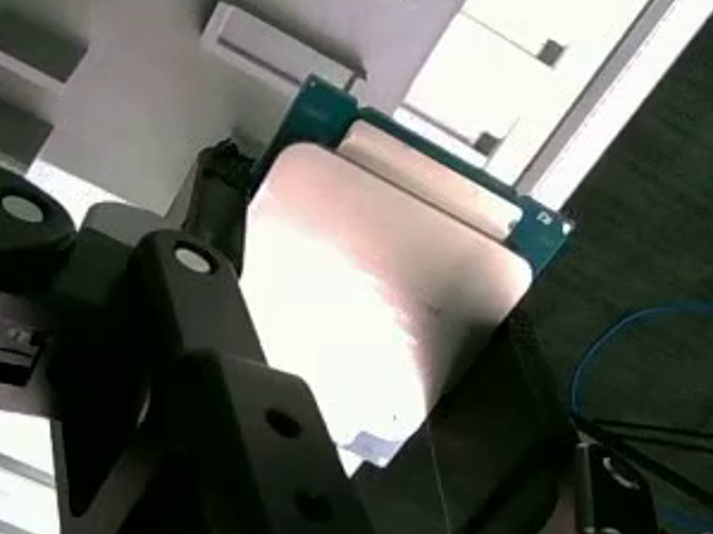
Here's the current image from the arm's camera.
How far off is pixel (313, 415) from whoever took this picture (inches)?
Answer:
3.6
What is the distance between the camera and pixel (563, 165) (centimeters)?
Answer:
37.2
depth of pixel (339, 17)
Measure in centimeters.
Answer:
33.5
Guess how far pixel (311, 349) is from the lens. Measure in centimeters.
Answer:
14.9
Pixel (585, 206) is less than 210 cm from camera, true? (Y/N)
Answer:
Y.
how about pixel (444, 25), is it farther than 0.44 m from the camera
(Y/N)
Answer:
N.
